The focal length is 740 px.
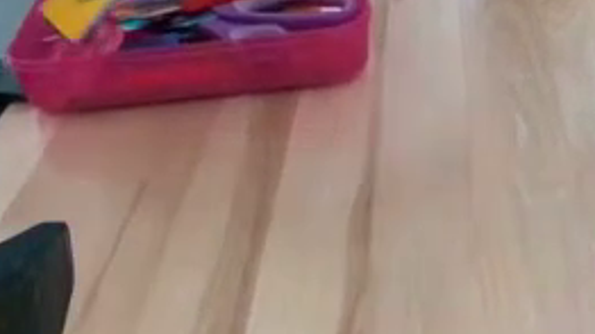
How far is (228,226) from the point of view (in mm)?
350

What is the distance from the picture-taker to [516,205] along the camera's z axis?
1.112ft

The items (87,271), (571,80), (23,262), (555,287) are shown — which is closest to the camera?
(23,262)

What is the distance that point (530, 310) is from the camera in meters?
0.295

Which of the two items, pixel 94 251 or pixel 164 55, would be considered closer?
pixel 94 251

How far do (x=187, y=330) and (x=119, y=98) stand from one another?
17.1 cm

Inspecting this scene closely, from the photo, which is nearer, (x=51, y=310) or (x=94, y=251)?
(x=51, y=310)

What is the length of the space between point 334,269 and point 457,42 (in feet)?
0.634

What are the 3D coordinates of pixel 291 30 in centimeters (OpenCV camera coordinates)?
(-0.4, -8.1, 43.3)

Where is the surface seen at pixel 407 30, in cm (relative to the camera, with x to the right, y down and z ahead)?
(6.9, -8.7, 46.5)

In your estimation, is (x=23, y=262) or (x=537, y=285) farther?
(x=537, y=285)

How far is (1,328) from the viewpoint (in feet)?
0.275

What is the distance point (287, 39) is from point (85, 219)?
145 millimetres

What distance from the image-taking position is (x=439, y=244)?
32.7 centimetres

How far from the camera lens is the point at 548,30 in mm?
447

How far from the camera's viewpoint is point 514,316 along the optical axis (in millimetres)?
294

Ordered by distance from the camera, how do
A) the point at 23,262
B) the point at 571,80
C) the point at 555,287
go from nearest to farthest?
the point at 23,262 < the point at 555,287 < the point at 571,80

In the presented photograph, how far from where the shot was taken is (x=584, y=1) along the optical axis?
0.469m

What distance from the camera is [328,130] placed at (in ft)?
1.302

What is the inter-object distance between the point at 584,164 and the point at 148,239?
0.210m

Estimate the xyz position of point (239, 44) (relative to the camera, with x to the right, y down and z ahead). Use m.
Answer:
(-0.033, -0.068, 0.405)

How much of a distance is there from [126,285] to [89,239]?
0.125ft

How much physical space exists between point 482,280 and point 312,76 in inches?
6.37
